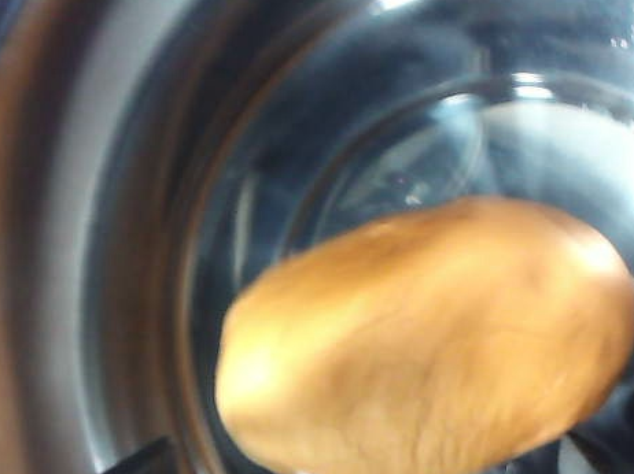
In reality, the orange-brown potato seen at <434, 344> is 53 mm wide.
